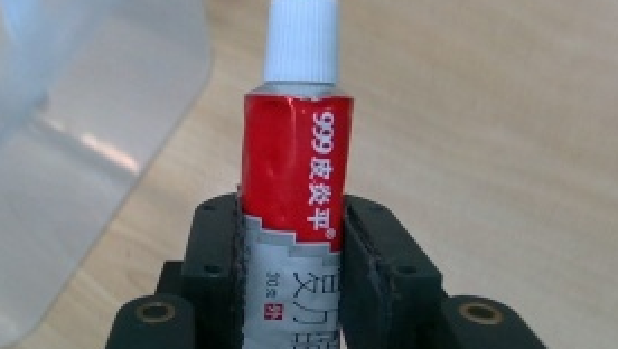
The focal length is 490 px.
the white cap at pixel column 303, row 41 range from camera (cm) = 9
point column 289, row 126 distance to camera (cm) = 9
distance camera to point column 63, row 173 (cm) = 20
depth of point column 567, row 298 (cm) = 20
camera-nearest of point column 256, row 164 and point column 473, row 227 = point column 256, row 164
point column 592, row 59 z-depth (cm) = 24
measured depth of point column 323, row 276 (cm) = 9
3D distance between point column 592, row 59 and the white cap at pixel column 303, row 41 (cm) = 19
